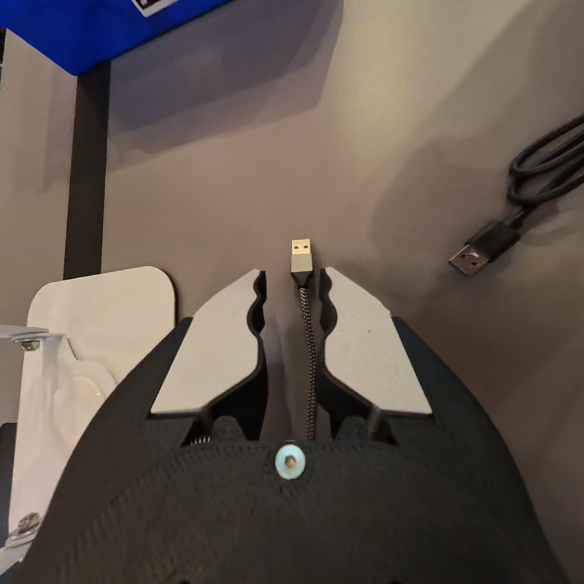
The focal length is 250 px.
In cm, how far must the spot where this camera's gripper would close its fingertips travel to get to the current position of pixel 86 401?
18.8

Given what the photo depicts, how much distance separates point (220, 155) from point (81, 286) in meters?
0.165

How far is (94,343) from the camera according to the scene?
20.0cm

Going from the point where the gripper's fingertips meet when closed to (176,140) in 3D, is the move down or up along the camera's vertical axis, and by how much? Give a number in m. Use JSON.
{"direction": "up", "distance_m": 0.118}

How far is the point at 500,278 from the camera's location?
127 mm

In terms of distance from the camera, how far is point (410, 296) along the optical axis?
13.9 cm

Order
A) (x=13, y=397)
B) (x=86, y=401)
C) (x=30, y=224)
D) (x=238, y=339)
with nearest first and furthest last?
(x=238, y=339)
(x=86, y=401)
(x=13, y=397)
(x=30, y=224)

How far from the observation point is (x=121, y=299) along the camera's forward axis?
0.198 m

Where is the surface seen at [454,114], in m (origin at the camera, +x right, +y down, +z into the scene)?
(0.096, -0.104, 0.144)

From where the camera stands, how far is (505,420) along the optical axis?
0.391 feet

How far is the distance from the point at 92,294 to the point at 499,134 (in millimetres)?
307

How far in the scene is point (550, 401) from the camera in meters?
0.115

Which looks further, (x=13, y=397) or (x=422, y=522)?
(x=13, y=397)

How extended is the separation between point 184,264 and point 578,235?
0.234 meters

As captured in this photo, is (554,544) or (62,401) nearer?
(554,544)

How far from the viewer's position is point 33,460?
0.203 meters

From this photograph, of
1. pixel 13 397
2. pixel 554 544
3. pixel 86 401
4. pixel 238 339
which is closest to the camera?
pixel 238 339

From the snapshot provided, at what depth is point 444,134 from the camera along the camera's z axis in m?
0.144

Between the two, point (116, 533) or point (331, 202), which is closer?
point (116, 533)

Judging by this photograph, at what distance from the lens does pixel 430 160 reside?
0.145 metres

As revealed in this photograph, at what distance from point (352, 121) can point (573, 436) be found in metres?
0.205

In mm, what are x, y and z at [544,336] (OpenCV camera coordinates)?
(123, 22, 119)

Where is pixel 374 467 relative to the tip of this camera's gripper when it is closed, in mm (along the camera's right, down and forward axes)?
(16, 45, -94)

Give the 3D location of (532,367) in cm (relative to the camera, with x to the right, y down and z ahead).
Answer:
(11.6, 3.7, 11.9)

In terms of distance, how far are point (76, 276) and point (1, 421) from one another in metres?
0.154

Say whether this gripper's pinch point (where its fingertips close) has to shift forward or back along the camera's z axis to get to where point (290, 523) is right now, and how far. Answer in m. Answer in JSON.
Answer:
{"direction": "back", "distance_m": 0.101}
